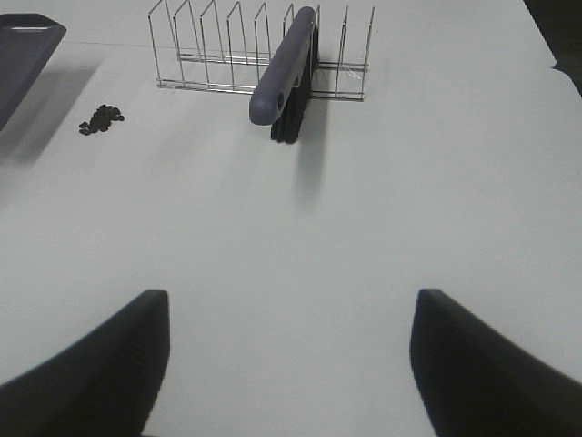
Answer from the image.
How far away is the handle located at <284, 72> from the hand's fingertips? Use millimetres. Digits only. 365
